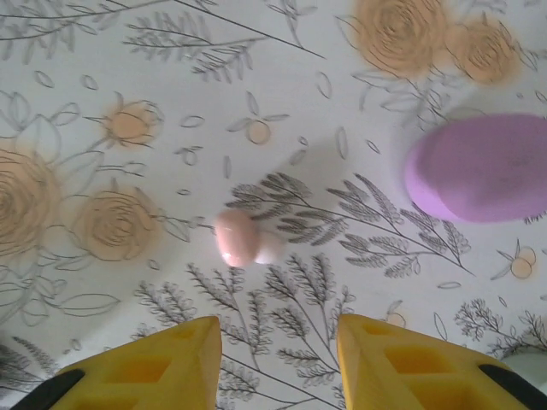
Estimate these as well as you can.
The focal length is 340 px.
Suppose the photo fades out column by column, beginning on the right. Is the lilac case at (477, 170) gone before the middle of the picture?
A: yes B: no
A
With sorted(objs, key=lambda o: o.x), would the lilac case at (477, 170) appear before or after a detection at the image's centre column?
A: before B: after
B
